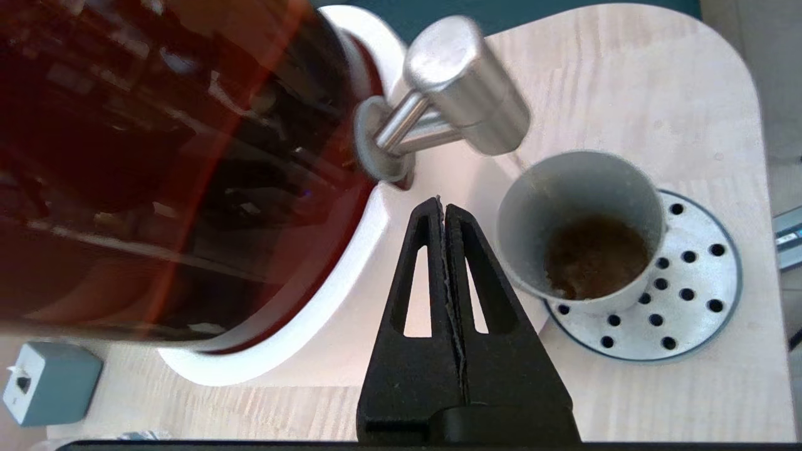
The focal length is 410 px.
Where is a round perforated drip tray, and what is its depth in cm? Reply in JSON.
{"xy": [680, 312], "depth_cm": 24.9}
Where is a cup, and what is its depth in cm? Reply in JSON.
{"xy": [583, 186], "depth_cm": 22.3}
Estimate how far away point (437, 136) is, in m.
0.147
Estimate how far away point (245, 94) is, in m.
0.134
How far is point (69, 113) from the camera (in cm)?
10.5
